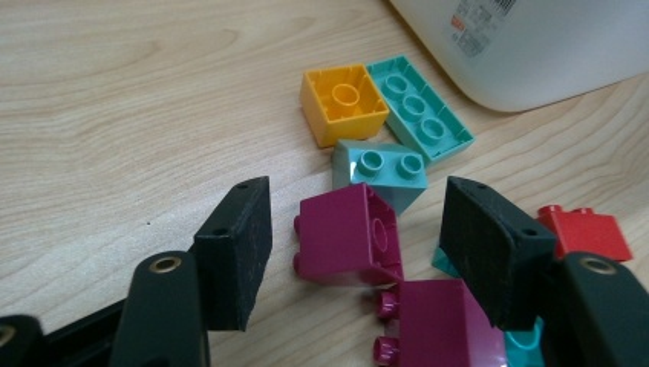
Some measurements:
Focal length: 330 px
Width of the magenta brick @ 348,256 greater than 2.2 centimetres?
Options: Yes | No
Yes
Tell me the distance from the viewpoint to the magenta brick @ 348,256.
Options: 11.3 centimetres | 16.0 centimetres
11.3 centimetres
